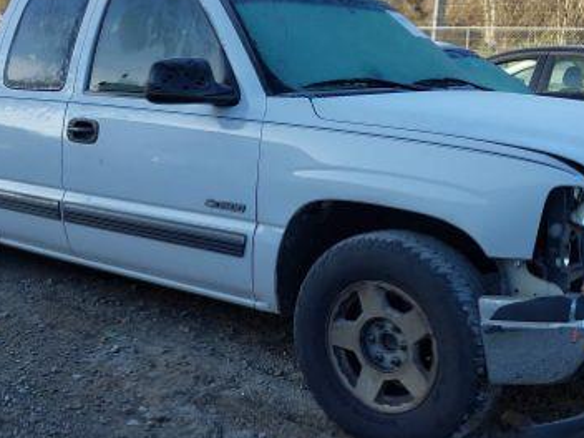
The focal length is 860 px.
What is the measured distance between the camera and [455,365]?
3.08m

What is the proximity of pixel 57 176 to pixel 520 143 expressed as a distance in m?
2.53

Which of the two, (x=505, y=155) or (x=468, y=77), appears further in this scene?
(x=468, y=77)

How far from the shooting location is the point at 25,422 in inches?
143

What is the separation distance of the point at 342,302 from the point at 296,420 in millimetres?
617

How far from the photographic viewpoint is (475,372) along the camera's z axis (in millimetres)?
3059

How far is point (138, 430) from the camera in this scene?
3.57 metres

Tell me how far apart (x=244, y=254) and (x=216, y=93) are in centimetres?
71

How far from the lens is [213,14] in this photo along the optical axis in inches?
157

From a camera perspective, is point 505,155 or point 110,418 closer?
point 505,155

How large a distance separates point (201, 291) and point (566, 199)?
6.03 ft

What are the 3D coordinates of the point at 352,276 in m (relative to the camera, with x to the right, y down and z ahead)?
(0.23, 0.22, 3.34)

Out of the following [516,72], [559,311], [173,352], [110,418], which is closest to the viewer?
[559,311]

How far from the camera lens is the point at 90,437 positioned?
3509 mm

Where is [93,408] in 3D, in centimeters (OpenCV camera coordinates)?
(-86, 83, 377)

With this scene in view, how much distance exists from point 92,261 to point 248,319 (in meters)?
0.95

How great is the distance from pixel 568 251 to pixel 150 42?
2.31m

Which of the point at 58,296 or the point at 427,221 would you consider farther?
the point at 58,296

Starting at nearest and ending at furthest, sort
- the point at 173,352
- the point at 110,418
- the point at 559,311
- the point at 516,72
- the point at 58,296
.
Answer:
the point at 559,311 < the point at 110,418 < the point at 173,352 < the point at 58,296 < the point at 516,72

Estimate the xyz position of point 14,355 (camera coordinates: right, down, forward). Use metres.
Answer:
(-1.39, 0.69, 4.33)

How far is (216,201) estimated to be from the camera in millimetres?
3877

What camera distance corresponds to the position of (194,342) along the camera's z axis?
4.56 metres

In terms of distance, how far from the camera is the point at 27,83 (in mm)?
4773
